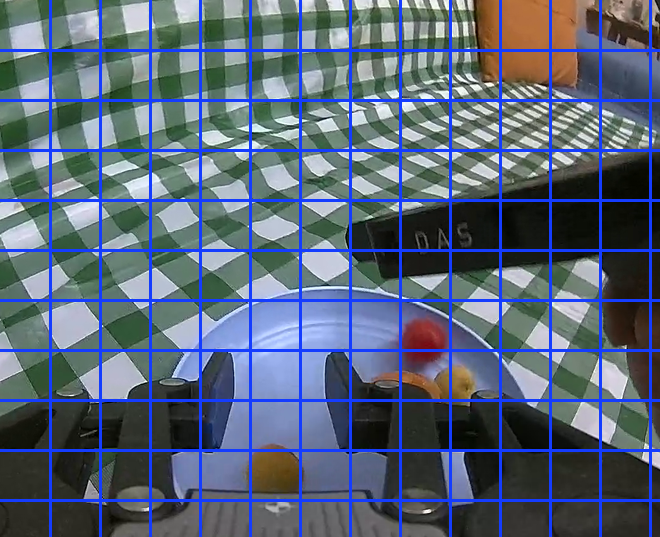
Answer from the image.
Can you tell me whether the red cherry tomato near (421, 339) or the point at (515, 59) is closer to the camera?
the red cherry tomato near (421, 339)

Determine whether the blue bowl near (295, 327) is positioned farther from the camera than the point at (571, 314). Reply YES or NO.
NO

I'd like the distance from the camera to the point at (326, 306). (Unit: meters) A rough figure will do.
0.30 m

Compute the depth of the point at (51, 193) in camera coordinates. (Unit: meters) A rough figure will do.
0.37 m

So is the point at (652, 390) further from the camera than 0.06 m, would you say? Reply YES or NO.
YES

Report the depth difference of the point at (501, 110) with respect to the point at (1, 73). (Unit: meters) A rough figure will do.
0.47 m

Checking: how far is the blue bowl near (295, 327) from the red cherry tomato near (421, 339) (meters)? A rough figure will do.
0.08 m

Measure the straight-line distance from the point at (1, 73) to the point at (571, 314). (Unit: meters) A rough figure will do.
0.54 m

